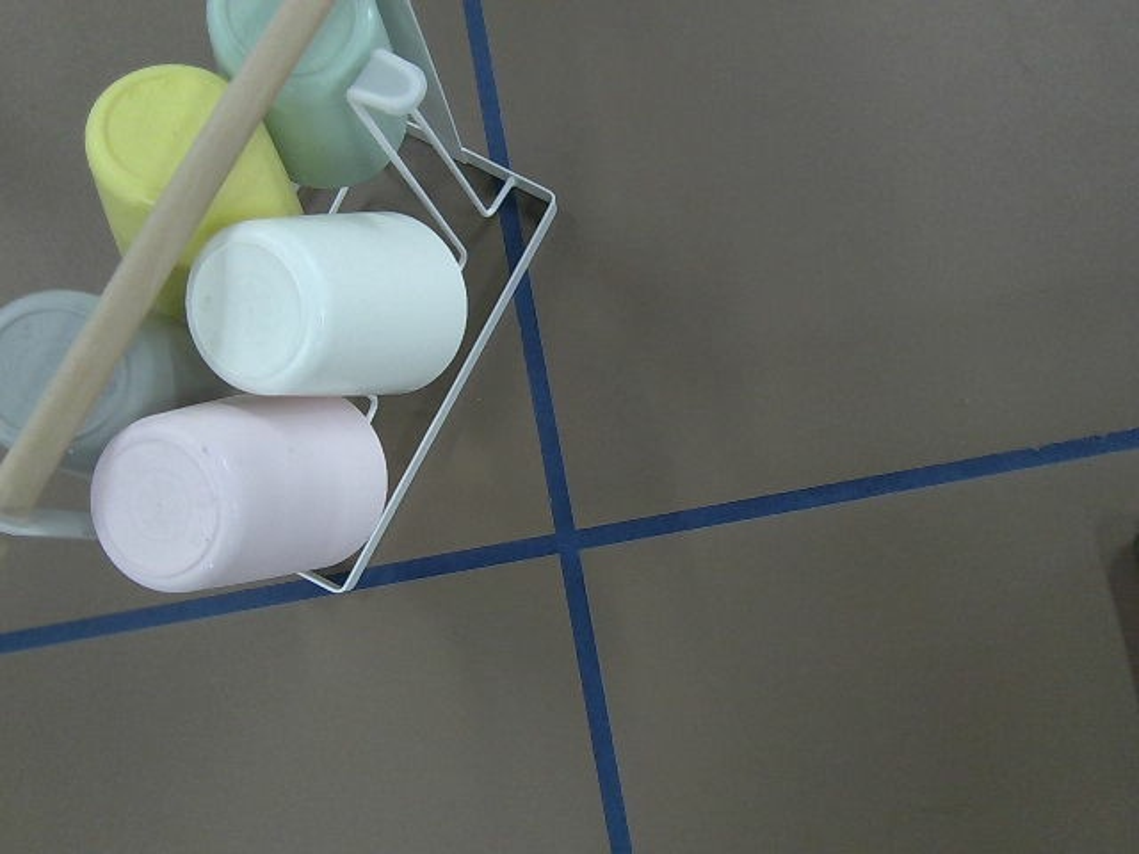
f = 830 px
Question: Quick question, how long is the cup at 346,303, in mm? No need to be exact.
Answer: 102 millimetres

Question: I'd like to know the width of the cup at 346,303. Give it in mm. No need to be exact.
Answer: 62 millimetres

